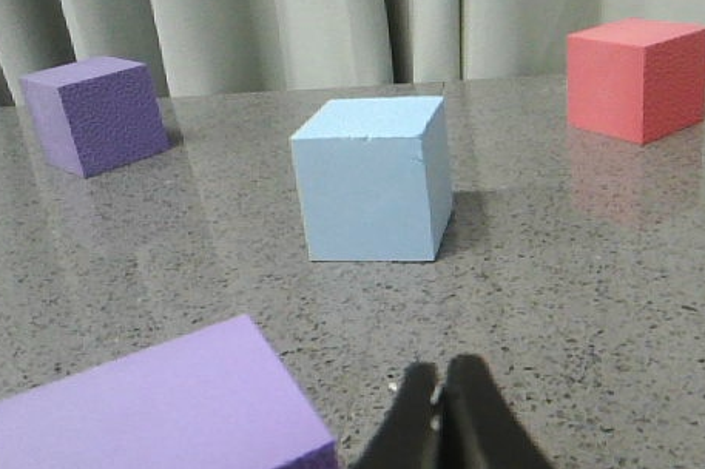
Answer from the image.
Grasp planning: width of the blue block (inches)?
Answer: Close to 3.0 inches.
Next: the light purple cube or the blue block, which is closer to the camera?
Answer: The nearer one is the light purple cube.
